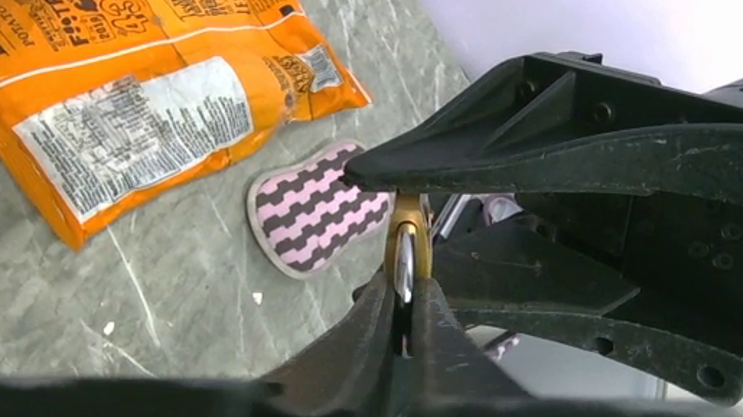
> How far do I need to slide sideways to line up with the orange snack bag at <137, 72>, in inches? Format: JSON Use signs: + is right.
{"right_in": -7.4}
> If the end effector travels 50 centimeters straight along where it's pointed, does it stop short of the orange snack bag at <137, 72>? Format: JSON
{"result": false}
